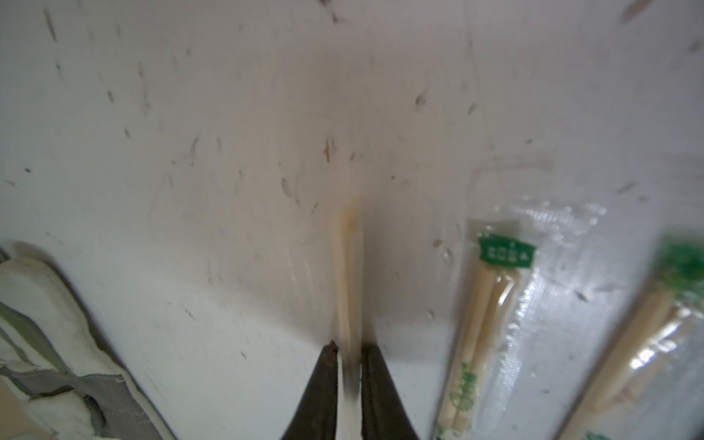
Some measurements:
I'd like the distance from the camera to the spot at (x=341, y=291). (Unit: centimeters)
9cm
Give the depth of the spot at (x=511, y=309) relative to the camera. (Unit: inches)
3in
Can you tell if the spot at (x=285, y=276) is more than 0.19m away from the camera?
no
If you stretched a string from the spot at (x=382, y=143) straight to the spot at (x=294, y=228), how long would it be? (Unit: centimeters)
4cm
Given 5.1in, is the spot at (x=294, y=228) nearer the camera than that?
yes
